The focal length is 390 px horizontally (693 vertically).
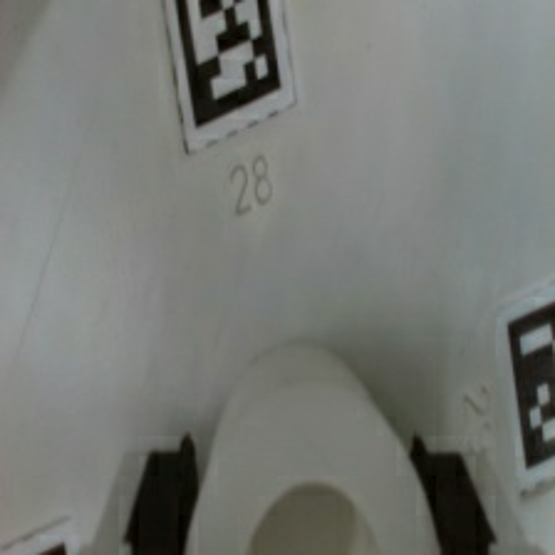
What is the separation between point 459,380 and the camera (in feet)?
0.417

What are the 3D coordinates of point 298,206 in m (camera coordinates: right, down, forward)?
(0.005, -0.011, 0.119)

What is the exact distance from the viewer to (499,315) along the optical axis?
0.125m

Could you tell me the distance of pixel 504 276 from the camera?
12.3 centimetres

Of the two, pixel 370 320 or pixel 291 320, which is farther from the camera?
pixel 370 320

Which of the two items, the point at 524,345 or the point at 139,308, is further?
the point at 524,345

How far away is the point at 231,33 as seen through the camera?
0.113m

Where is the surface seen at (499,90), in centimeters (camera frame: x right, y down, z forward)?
(6.5, -3.1, 11.7)

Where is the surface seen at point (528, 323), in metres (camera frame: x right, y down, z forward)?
(0.079, 0.009, 0.125)

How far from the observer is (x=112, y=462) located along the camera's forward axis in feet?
0.339

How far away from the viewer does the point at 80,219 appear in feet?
0.383

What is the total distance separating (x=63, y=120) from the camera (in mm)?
114

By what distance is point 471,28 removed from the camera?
11.4 centimetres

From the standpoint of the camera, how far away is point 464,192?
0.393ft

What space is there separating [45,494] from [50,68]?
7.5 centimetres

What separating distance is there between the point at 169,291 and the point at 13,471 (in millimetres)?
68

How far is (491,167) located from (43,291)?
0.411 ft

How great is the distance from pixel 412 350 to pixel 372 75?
0.050 m

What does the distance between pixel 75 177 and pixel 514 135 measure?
131mm

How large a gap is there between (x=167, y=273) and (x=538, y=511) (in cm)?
13.0

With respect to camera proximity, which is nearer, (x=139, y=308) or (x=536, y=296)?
(x=139, y=308)
